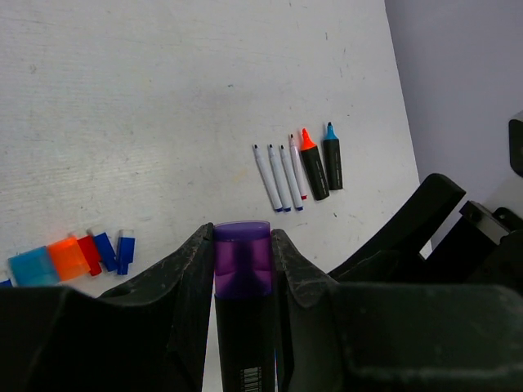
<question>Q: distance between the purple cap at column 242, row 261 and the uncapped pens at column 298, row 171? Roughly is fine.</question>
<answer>Approx. 31 cm</answer>
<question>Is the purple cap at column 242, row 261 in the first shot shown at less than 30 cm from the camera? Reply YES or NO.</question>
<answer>YES</answer>
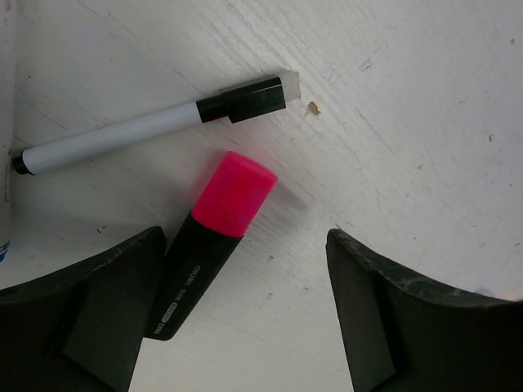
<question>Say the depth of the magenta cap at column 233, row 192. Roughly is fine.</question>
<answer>Approx. 13 cm</answer>
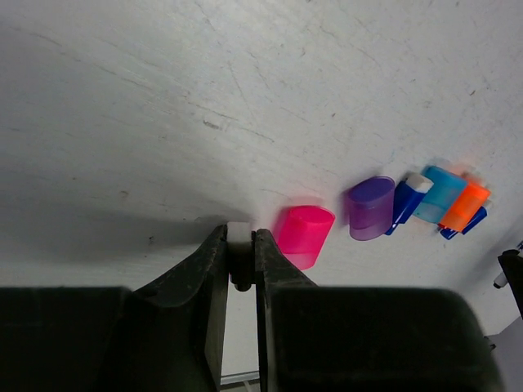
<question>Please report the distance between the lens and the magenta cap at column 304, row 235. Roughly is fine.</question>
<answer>Approx. 16 cm</answer>
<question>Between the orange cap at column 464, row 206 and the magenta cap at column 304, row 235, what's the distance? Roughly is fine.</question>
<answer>Approx. 12 cm</answer>
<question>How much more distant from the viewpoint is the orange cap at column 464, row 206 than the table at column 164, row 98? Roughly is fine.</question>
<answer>Approx. 10 cm</answer>
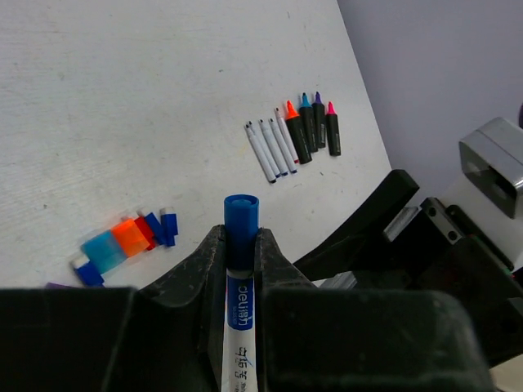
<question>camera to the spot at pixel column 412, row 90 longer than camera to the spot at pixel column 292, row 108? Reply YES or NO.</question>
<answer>YES</answer>
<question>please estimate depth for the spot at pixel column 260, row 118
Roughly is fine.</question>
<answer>Approx. 46 cm</answer>
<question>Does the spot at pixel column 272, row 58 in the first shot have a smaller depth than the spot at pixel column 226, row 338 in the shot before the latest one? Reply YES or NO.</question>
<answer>NO</answer>
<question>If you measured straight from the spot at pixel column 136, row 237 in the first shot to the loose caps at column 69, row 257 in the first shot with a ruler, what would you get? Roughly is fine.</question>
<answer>Approx. 6 cm</answer>
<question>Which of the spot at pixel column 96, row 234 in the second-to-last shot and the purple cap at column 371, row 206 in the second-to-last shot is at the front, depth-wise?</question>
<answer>The spot at pixel column 96, row 234 in the second-to-last shot</answer>
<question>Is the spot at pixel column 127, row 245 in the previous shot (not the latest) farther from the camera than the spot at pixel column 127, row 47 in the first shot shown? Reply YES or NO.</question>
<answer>NO</answer>
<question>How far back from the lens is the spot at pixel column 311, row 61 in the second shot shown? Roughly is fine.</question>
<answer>Approx. 13 cm</answer>
